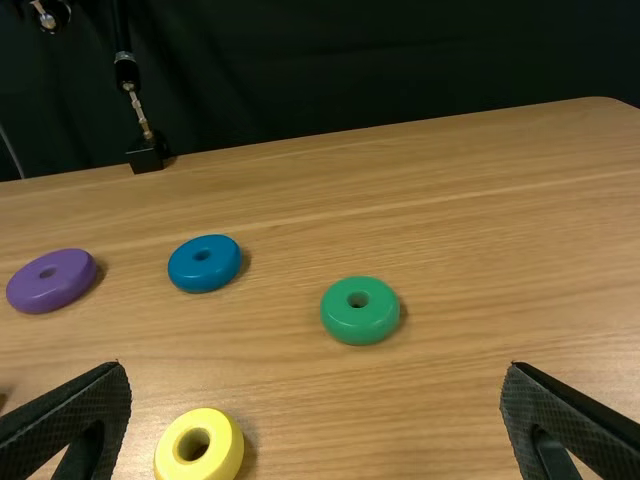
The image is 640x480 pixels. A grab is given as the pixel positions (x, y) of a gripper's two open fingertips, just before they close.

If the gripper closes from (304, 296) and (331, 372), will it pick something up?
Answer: No

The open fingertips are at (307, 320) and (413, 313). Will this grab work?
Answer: Yes

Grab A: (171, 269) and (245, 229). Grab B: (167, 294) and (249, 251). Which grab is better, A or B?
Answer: B

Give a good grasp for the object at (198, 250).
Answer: [[160, 285], [251, 251]]

